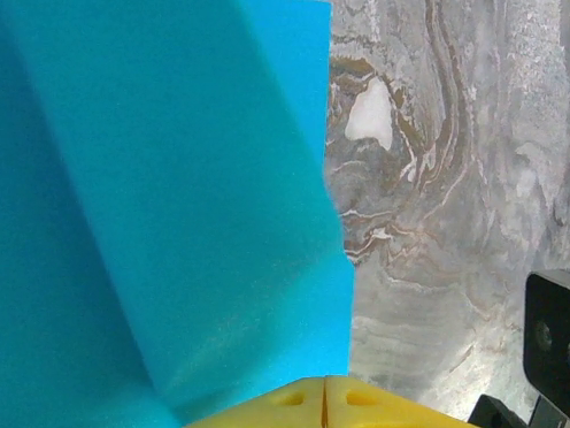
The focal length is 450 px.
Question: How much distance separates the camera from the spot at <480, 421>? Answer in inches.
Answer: 6.7

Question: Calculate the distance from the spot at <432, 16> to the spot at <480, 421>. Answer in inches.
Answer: 5.9

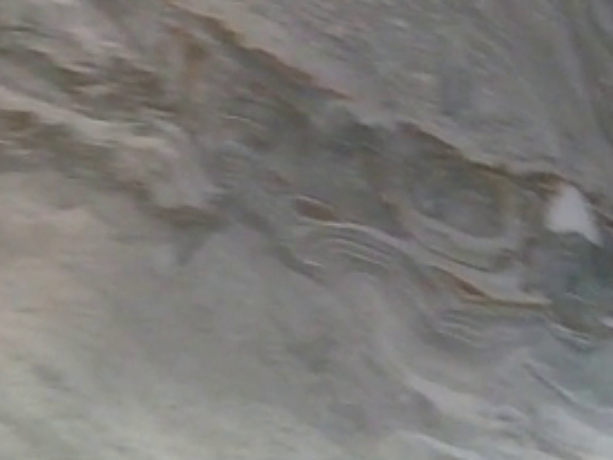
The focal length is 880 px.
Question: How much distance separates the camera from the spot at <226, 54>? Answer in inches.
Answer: 9.5

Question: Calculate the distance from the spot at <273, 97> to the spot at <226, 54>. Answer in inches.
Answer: 0.7

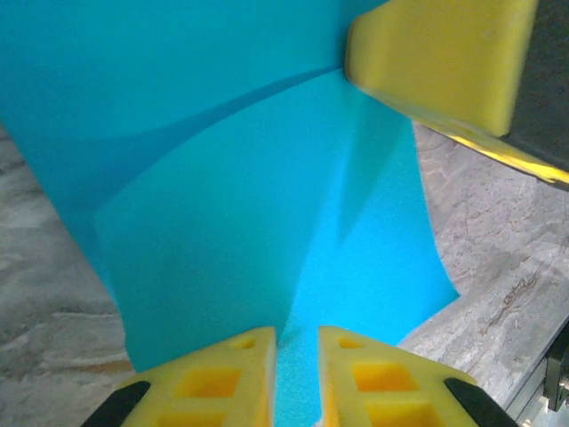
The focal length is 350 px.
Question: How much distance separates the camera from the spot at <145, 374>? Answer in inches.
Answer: 2.6

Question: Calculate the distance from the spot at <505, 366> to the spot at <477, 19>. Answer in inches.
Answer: 9.1

